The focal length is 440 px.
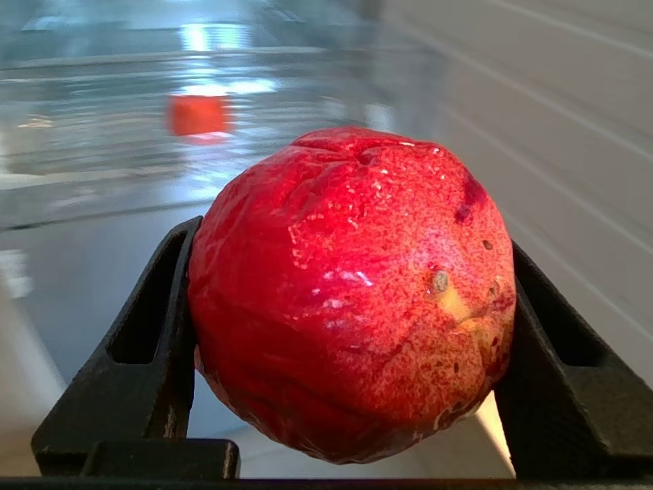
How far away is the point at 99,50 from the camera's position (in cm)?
60.4

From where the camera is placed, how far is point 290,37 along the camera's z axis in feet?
2.310

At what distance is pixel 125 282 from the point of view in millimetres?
708

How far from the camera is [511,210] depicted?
1.407 ft

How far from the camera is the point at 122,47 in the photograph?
2.022 ft
